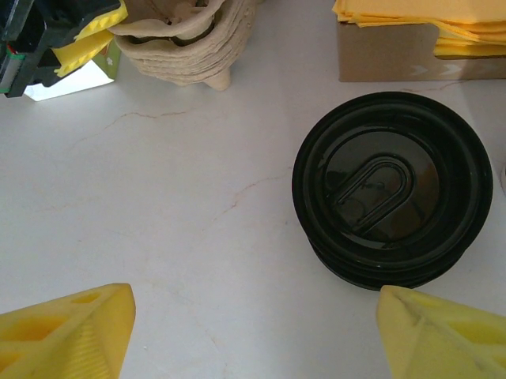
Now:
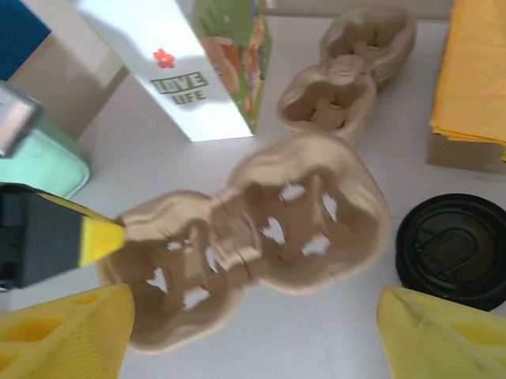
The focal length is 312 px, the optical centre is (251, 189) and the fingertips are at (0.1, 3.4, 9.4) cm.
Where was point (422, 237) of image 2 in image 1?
[334, 175]
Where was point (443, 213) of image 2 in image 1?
[361, 132]
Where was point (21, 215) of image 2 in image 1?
out of view
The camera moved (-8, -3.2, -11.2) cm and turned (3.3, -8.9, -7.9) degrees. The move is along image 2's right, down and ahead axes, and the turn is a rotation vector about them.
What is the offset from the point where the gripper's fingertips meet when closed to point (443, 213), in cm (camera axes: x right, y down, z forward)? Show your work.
Match in image 1: (361, 132)
Lens distortion: small
Corrected for the turn = (361, 132) rotated by (-3.3, 8.9, 7.9) degrees = (424, 167)
Shift in y = 167 − 213 = -46 px
Pixels from centre = 167 − 189 = -22 px
Depth = (focal length × move down − pixels from centre × move ahead) ÷ shift = (312 × (-3.2) − (-22) × (-11.2)) ÷ (-46) = (-998.4 − 246.4) ÷ (-46) = -1244.8 ÷ (-46) = 27.1 cm
Right of the camera ≈ 17.0 cm
Down from the camera ≈ 2.1 cm
From the fingertips = (right, down, depth) − fingertips = (17.0, 2.1, 27.1) − (0.1, 3.4, 9.4) = (16.9, -1.3, 17.7) cm
Would closing now pinch that exact spot? no
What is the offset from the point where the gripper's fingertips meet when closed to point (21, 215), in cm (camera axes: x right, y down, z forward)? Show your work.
Match in image 1: out of view, so can't triangulate
Depth by eye ≈ 19.1 cm
Right of the camera ≈ -14.3 cm
Down from the camera ≈ 1.6 cm
From the fingertips = (right, down, depth) − fingertips = (-14.3, 1.6, 19.1) − (0.1, 3.4, 9.4) = (-14.4, -1.8, 9.7) cm
Would closing now pinch that exact spot? no
